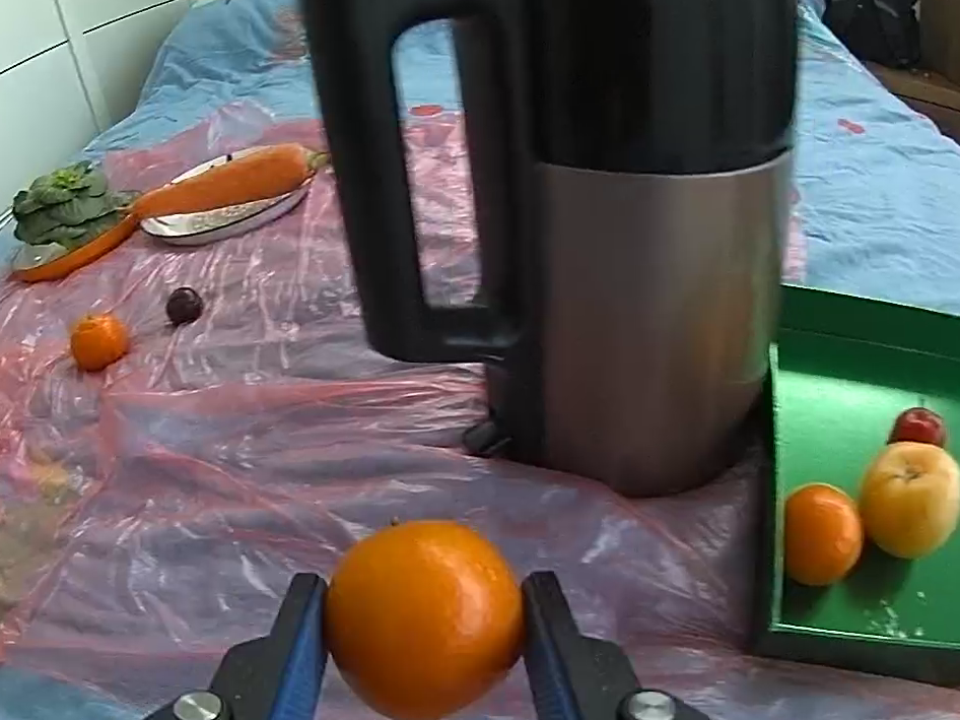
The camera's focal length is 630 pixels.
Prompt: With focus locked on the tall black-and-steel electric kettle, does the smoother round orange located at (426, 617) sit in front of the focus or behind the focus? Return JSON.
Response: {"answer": "in front of the focus"}

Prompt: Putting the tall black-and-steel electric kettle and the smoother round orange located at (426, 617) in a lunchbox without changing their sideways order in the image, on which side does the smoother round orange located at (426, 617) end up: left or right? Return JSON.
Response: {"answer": "left"}

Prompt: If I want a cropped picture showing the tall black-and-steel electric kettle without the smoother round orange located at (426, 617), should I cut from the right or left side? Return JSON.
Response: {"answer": "left"}

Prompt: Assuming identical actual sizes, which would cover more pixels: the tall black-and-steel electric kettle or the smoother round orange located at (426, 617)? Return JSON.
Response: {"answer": "the smoother round orange"}

